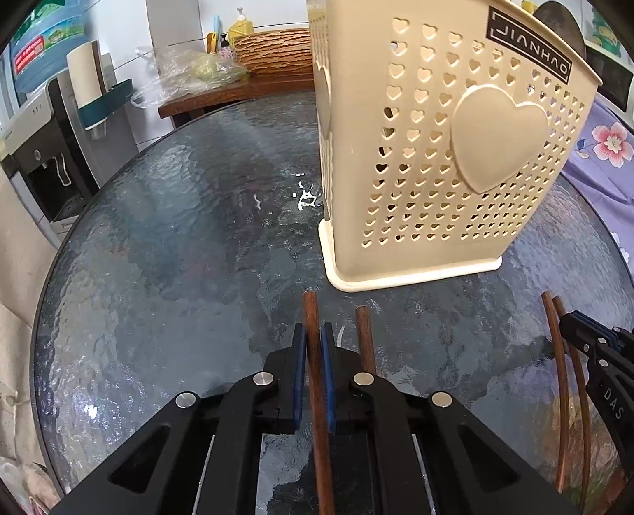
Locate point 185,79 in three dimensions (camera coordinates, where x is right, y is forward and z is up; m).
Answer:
(-0.371, 0.514, 0.513)

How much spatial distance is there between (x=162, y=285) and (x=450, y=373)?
0.191 meters

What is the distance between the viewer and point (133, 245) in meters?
0.178

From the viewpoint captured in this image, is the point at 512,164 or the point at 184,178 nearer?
the point at 512,164

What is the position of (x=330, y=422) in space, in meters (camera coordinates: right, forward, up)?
(0.004, 0.065, -0.050)

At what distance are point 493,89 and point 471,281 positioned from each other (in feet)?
0.422

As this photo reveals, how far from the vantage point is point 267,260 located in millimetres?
165

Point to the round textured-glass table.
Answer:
(159,244)

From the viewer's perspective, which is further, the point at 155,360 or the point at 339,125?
the point at 155,360

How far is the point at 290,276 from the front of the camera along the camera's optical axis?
0.156 metres

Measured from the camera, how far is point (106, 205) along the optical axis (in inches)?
8.79

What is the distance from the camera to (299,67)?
0.525 metres

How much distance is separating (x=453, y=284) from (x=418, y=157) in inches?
4.03

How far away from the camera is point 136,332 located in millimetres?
130

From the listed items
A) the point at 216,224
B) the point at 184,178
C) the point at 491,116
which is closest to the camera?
the point at 491,116

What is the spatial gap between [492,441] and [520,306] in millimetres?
138

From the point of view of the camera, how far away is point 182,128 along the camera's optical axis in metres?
0.346

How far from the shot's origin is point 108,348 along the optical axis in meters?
0.120
